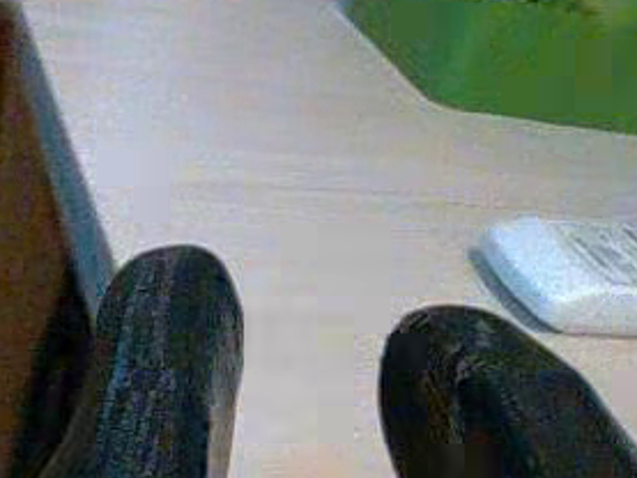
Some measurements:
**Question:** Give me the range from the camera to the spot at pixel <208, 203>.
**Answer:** About 314 mm

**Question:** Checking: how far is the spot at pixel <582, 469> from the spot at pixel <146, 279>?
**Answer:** About 45 mm

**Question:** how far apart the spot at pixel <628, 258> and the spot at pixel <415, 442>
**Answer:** About 248 mm

